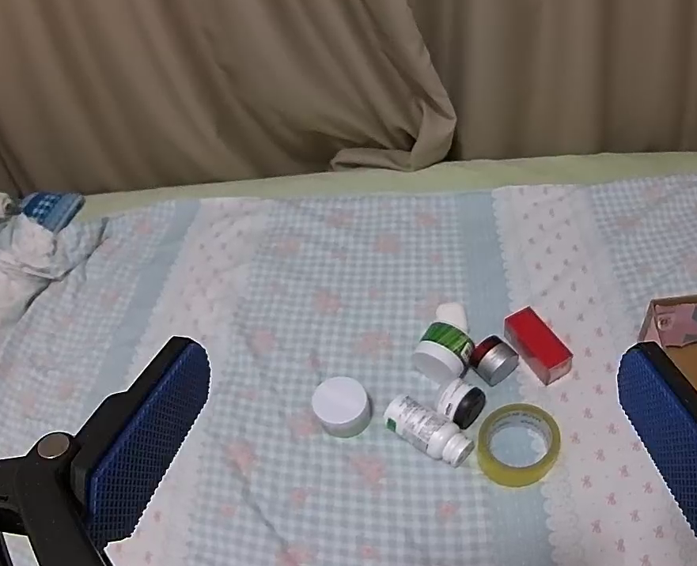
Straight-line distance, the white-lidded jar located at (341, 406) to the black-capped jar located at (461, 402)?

approximately 15.0 cm

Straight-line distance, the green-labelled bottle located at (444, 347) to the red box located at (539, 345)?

approximately 12.6 cm

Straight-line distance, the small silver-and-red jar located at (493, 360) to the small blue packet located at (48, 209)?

approximately 114.7 cm

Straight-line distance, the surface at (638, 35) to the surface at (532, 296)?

approximately 61.0 cm

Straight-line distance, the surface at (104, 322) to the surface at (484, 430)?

approximately 67.1 cm

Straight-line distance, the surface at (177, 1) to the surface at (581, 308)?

approximately 95.0 cm

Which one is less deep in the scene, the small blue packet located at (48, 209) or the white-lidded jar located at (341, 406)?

the white-lidded jar

